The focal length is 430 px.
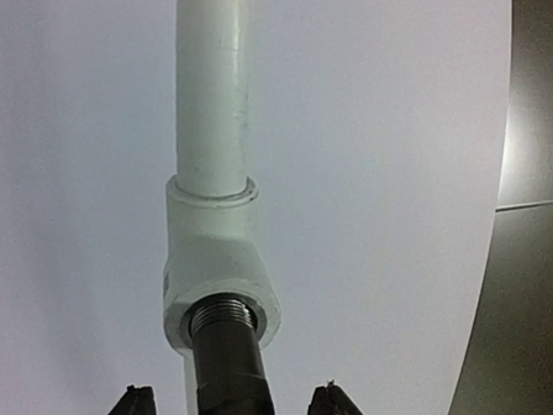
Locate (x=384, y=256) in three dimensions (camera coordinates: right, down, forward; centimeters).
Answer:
(15.7, 7.0, 60.2)

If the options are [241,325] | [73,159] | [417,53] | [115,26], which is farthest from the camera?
[417,53]

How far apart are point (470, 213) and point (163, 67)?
20.10 inches

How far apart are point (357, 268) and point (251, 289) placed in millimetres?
482

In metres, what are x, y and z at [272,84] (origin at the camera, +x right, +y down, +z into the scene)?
(-0.004, -0.141, 0.476)

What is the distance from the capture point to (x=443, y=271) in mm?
657

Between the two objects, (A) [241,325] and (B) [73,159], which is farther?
(B) [73,159]

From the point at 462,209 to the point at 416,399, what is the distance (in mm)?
381

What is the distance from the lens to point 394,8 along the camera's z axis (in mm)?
498

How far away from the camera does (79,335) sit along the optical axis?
49.1 cm

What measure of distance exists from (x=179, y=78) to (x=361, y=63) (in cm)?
42.1

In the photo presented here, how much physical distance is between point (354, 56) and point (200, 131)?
41.8cm

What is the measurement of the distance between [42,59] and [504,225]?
762mm

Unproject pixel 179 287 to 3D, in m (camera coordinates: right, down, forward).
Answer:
(-0.030, 0.025, 0.129)

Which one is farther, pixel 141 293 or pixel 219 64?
pixel 141 293

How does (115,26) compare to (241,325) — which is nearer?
(241,325)

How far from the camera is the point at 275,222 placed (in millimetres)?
528

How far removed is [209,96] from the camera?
0.424 ft

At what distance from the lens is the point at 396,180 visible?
57.2 centimetres

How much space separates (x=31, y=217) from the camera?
0.430 meters

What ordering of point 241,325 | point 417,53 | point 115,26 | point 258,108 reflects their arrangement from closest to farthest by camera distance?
point 241,325 < point 115,26 < point 258,108 < point 417,53

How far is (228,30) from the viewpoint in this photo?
122 mm

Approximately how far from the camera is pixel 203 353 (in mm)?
115
